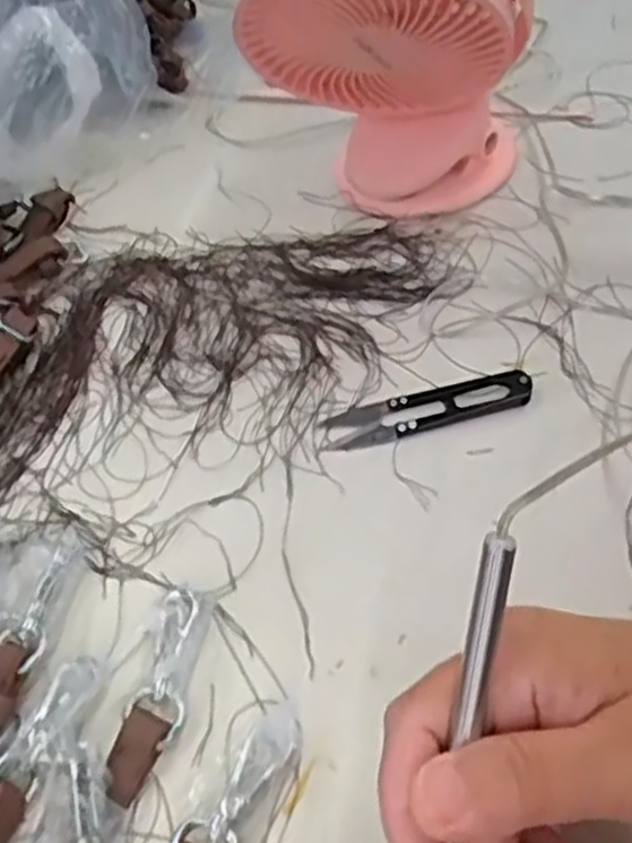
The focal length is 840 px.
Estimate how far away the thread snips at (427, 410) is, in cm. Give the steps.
Edges: (327, 431), (532, 381)
True span ≈ 10.1 cm
Span in pixels = sqrt((532 - 327)^2 + (431 - 381)^2) = 211 px
Depth = focal length * true span / span in pixels = 840 * 10.1 / 211 = 40.2 cm
